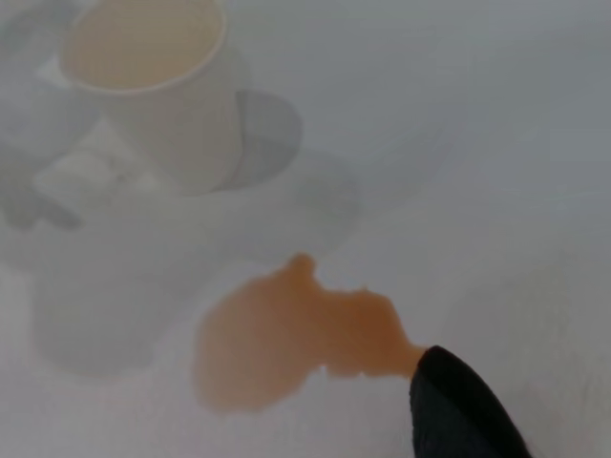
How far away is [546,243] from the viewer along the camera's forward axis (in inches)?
10.78

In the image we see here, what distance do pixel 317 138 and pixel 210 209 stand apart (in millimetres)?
73

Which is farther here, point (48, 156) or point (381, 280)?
point (48, 156)

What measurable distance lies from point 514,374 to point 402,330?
0.161 feet

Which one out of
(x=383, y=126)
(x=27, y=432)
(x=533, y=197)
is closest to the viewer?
(x=27, y=432)

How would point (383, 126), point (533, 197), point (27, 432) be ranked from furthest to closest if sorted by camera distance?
point (383, 126) > point (533, 197) > point (27, 432)

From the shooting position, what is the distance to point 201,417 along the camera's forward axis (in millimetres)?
249

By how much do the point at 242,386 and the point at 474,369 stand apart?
0.325 feet

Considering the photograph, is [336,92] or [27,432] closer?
[27,432]

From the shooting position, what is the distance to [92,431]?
0.25 m

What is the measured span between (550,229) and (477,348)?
0.237 ft

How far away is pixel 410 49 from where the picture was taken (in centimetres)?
35.9

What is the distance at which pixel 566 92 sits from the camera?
0.32 metres

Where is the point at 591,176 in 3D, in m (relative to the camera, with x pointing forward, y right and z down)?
(0.291, 0.139, -0.027)

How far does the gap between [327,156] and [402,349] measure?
0.392 ft

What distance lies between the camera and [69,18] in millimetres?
417

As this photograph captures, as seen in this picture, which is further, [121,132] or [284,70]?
[284,70]

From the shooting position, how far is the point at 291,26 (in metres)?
0.39

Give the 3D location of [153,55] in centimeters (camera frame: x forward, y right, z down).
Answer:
(29.0, -7.9, -8.7)

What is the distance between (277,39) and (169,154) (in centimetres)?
14.3

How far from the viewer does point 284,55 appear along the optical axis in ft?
1.21

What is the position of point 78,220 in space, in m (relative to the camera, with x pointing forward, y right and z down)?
(0.316, -0.127, -0.005)

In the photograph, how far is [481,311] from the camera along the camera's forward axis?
25.9 cm
